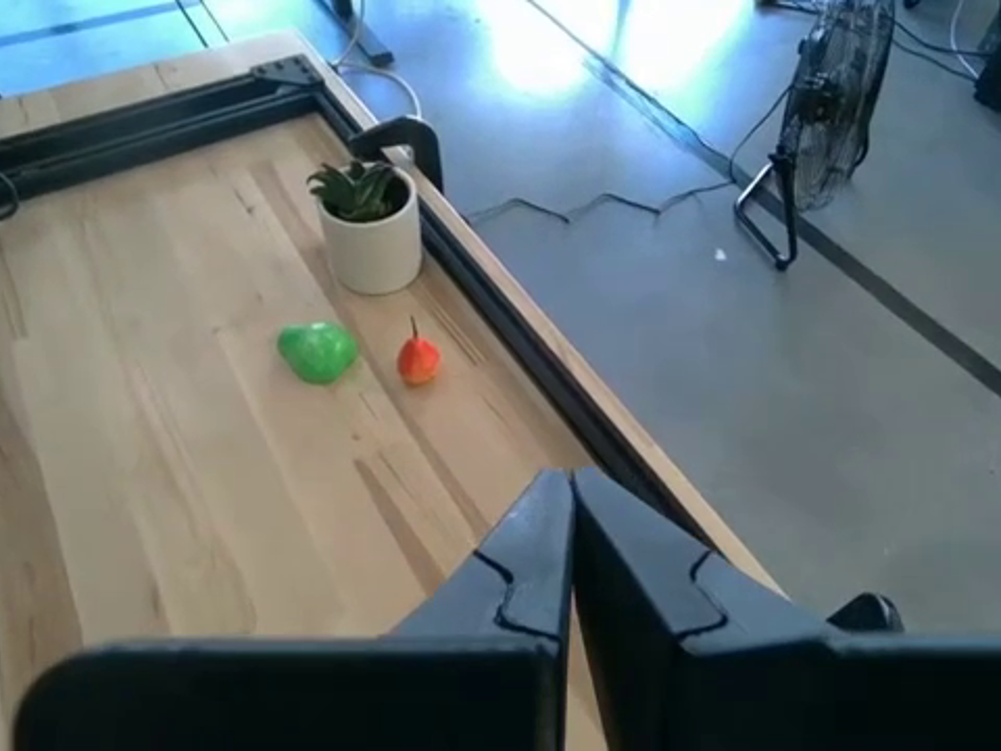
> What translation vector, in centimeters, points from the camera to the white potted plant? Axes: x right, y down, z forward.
-11.2, -13.6, 50.4
